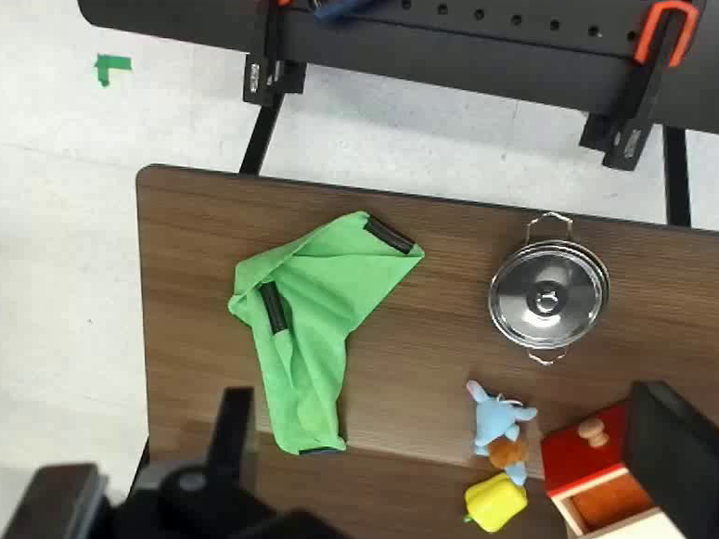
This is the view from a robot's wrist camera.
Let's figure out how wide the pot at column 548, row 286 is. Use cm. approximately 9.6 cm
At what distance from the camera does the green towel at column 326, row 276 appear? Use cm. approximately 66.5 cm
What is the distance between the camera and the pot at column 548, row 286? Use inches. approximately 23.2 in
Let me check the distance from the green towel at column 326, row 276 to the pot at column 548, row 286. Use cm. approximately 20.8 cm
